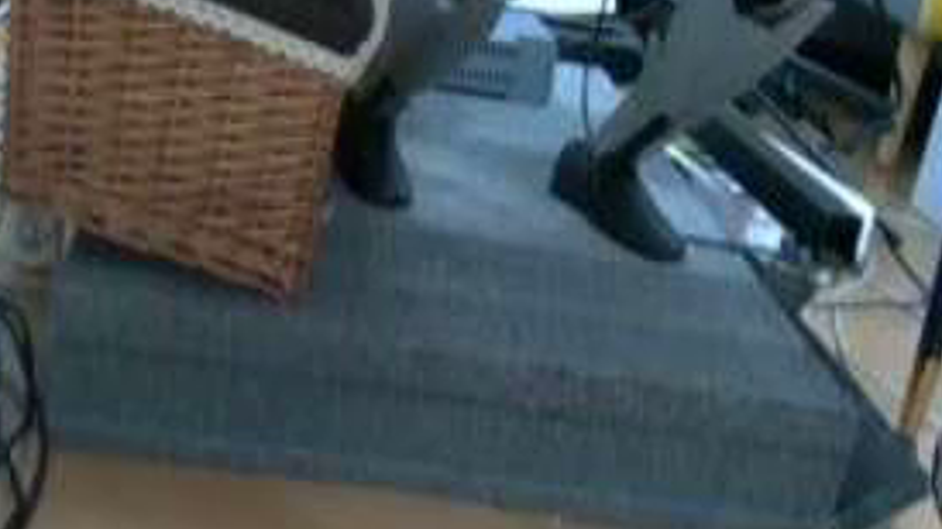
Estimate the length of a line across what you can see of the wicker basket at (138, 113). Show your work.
Real size ≈ 28.9 cm
Edges: (10, 69), (329, 179)
Apparent size = √((329 - 10)² + (179 - 69)²) = 337 px
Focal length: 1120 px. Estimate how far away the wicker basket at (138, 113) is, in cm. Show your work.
Depth = focal length · real size / apparent size = 1120 · 28.9 / 337 = 96.0 cm
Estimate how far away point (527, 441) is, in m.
1.048
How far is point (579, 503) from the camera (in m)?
1.072
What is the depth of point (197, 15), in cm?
95.3
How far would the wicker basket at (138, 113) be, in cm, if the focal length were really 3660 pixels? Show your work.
Depth = focal length · real size / apparent size = 3660 · 28.9 / 337 = 313.9 cm
